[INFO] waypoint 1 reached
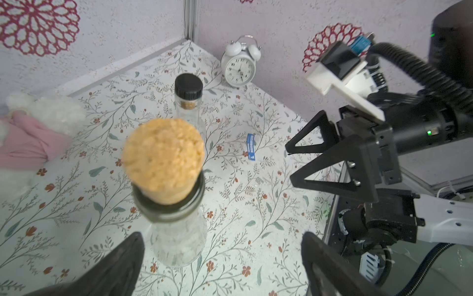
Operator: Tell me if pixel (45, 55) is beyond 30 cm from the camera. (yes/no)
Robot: yes
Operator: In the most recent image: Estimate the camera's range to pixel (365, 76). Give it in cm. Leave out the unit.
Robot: 17.3
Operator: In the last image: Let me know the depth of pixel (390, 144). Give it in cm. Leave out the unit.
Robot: 15.6
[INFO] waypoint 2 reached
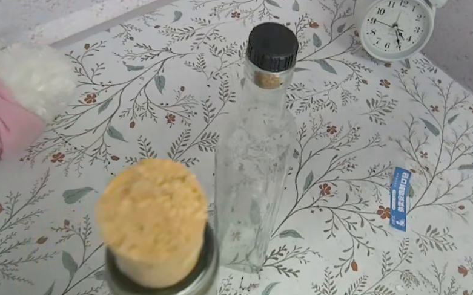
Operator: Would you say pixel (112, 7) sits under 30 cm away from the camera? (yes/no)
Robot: no
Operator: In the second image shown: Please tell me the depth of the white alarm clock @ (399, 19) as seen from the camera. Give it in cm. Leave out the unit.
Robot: 55.6
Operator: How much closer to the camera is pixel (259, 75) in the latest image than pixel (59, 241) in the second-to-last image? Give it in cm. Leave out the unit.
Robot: 5.0
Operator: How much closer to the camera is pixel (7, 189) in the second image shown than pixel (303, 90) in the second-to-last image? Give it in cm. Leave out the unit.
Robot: 12.4
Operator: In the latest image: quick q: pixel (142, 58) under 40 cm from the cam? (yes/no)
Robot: no
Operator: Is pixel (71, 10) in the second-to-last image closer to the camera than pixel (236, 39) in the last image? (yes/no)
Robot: yes
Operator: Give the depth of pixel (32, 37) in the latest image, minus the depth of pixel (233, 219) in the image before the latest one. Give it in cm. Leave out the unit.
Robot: 23.6
